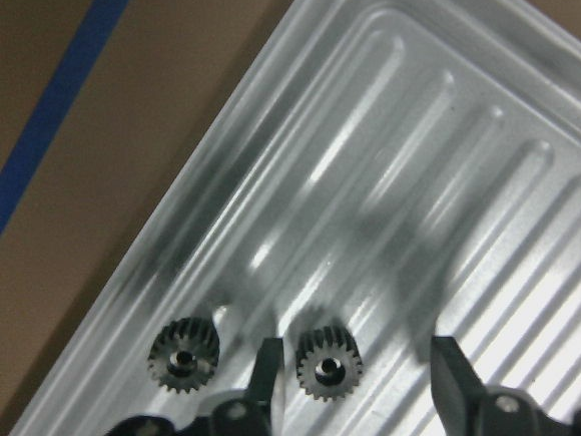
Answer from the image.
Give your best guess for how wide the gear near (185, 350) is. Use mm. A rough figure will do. The width across the gear near (185, 350) works out to 21 millimetres.
